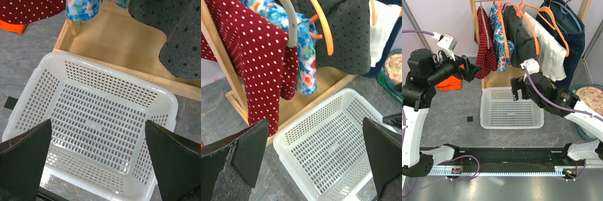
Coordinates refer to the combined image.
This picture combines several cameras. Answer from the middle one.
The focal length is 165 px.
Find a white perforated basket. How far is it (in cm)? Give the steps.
Position in the image: (281, 142)
Endpoints: (312, 109), (363, 186)
Span in pixels = √((363 − 312)² + (186 − 109)²) = 92 px
Real span ≈ 27.1 cm
Distance from the camera = focal length × real span / span in pixels = 165 × 27.1 / 92 = 48.6 cm
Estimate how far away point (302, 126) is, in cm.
54.7
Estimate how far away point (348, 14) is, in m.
0.343
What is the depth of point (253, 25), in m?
0.224
